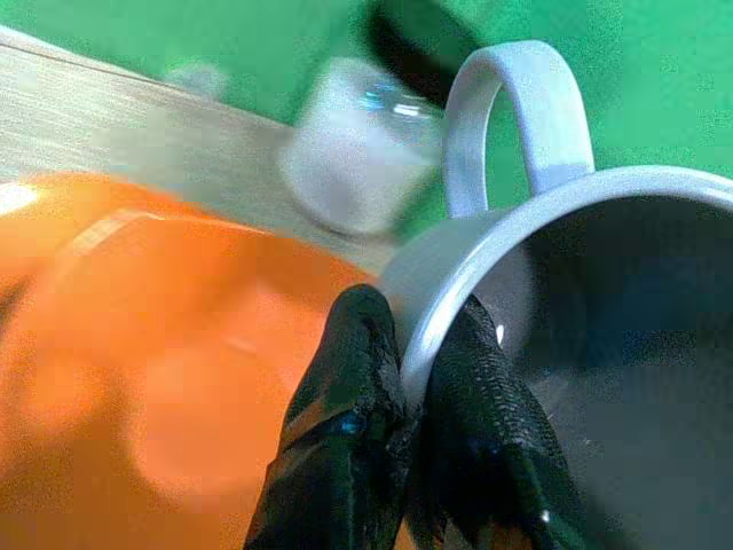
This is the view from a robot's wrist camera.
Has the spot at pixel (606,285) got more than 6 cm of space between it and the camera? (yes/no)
yes

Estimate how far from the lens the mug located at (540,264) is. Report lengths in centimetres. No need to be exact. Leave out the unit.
13

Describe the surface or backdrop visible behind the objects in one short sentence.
There is a bright green surface next to a pale, wood-like one.

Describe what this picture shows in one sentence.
Black gripper fingers pinch the rim of a light-coloured mug with a dark interior, beside a glossy orange object, with a blurry whitish object behind.

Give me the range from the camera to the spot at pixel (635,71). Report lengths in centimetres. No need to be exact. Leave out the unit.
23

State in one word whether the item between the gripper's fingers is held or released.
Held

